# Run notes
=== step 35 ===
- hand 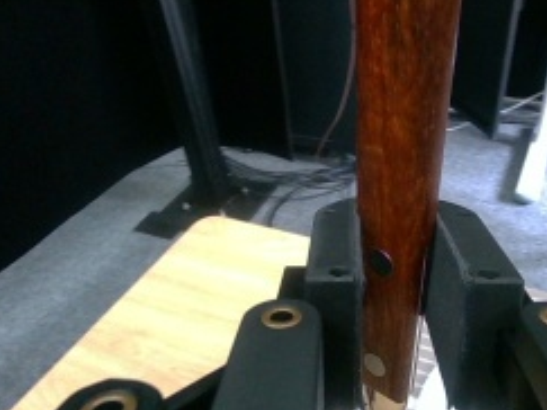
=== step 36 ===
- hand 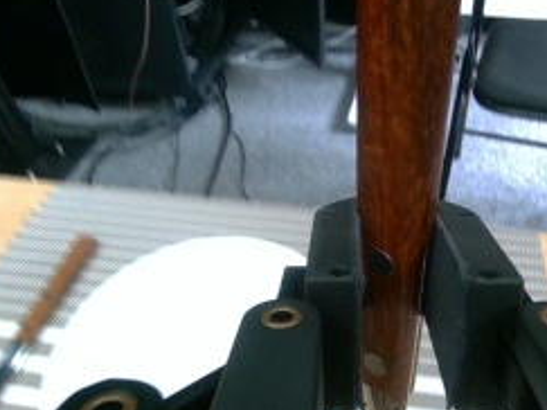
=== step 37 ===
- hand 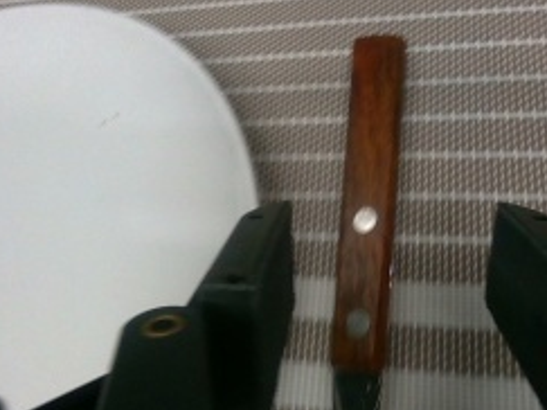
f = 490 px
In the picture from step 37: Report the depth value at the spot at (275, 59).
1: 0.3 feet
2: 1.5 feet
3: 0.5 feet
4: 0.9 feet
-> 3
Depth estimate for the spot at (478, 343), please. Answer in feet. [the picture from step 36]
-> 0.2 feet
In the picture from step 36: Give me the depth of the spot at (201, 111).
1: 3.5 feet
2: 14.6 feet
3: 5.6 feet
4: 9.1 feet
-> 3
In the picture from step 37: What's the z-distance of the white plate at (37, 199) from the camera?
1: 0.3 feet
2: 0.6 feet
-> 2
